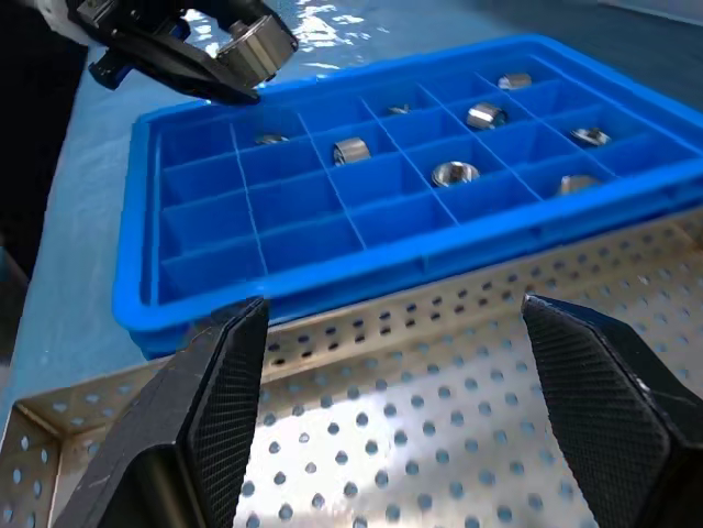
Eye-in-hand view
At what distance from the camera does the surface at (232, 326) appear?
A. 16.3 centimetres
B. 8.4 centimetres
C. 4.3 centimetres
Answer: B.
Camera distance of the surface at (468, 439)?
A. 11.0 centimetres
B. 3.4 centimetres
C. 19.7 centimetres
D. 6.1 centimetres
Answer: C.
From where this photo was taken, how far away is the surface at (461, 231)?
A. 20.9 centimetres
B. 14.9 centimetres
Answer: A.
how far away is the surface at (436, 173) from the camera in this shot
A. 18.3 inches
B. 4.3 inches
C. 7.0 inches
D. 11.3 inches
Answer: D.
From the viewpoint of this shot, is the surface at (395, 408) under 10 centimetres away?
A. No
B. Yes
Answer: A.
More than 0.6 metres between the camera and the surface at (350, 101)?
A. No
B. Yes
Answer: A.
